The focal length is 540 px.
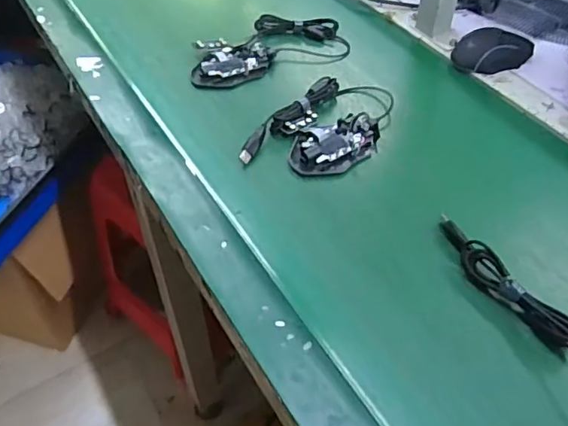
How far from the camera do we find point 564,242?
54.7 cm

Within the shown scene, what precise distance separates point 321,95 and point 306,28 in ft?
0.50

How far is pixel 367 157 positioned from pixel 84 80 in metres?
0.38

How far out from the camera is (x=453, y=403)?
0.46 meters

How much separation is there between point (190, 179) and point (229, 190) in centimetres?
4.3

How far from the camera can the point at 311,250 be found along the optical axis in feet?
1.79

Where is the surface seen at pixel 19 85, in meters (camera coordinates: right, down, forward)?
(-0.563, -0.273, 1.160)

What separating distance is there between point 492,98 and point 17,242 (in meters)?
0.81

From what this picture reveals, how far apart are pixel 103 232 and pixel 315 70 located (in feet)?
1.91

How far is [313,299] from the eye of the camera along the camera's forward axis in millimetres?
523

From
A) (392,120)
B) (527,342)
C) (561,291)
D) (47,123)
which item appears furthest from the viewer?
(47,123)

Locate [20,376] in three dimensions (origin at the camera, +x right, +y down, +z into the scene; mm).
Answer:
(-573, 355, 1215)

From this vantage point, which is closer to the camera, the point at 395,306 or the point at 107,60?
the point at 395,306

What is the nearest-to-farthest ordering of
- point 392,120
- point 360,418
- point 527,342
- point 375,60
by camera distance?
point 360,418, point 527,342, point 392,120, point 375,60

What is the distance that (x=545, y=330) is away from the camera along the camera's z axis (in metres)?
0.46

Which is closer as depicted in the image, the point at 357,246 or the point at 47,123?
the point at 357,246

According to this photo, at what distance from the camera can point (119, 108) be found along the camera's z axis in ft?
2.17

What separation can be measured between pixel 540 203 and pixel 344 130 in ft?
0.75

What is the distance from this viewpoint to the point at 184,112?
0.67 m

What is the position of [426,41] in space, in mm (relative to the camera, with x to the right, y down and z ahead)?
(205, -245, 764)

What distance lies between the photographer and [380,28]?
79.3cm

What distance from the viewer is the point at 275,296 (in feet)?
1.62

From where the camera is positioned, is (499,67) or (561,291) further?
(499,67)
